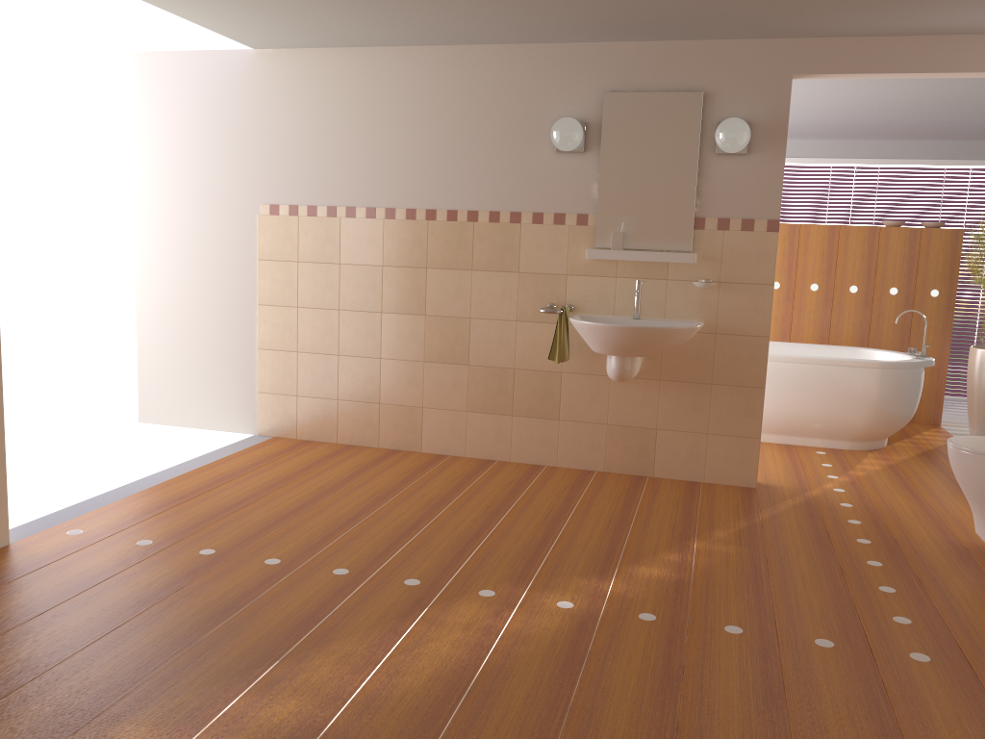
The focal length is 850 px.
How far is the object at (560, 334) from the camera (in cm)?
448.5
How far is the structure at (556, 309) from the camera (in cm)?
448.5
